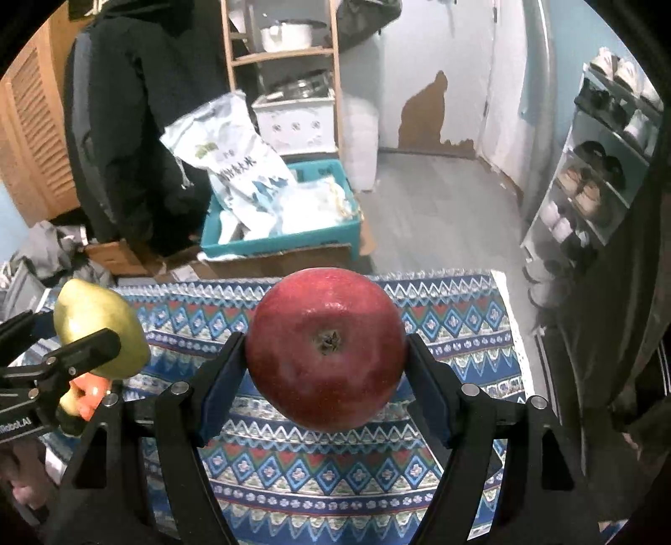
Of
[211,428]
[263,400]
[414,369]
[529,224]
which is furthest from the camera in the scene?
[529,224]

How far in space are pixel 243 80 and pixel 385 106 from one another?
0.96 meters

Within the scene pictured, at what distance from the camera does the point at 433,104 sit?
3.991ft

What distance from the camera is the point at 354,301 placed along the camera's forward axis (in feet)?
0.29

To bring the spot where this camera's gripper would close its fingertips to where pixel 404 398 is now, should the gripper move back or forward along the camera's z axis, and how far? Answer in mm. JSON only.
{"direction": "forward", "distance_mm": 174}

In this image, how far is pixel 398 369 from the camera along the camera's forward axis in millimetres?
88

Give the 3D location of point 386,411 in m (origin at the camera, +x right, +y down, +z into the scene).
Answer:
(0.080, 0.182, 0.294)

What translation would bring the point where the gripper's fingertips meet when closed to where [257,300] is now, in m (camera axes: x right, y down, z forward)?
(-0.105, 0.009, 0.262)

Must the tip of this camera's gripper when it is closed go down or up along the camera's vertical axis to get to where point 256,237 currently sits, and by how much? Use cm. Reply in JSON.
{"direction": "up", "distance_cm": 11.2}

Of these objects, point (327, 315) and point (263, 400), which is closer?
point (327, 315)

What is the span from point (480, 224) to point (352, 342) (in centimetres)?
122.0

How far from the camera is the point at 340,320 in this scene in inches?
3.33

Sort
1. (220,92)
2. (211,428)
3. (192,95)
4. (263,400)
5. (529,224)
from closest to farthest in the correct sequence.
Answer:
(211,428) → (263,400) → (192,95) → (220,92) → (529,224)

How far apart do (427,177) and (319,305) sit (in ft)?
4.74

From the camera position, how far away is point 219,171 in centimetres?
49.5

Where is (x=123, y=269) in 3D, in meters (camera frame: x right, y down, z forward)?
(-0.863, -0.008, 0.868)

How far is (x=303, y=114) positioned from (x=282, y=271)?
42.0 cm

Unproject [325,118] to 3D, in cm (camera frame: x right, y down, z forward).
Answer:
(0.2, -41.0, 61.0)

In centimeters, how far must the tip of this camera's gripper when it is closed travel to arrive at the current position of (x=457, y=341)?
28.6

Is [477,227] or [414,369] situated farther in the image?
[477,227]

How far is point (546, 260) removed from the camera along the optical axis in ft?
2.65

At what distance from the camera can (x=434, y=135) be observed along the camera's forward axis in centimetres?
138.4

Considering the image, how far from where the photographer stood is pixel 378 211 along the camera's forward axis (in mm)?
1114

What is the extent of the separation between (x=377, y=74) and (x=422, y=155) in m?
0.83

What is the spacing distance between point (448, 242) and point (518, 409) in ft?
3.37

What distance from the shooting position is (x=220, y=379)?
8.0 cm

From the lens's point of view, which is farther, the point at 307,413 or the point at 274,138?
the point at 274,138
